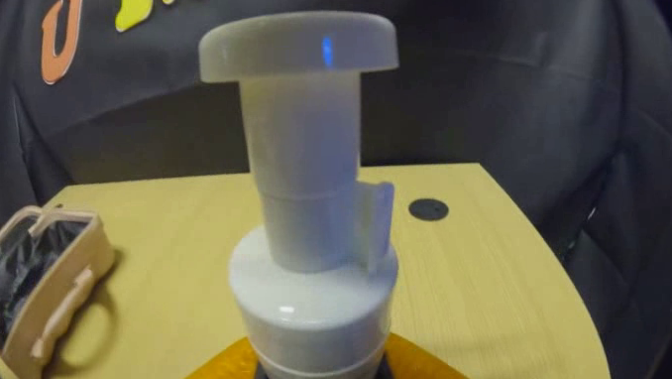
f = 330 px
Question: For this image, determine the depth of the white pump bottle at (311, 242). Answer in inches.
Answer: The camera is 2.8 in from the white pump bottle at (311, 242).

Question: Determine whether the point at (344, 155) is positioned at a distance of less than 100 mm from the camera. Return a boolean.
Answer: true

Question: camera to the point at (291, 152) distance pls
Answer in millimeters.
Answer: Roughly 61 mm from the viewpoint.

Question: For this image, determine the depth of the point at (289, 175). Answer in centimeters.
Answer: 6.3 cm, roughly.

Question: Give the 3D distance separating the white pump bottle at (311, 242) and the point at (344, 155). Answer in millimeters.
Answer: Looks like 24 mm.

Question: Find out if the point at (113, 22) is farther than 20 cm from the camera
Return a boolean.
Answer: true

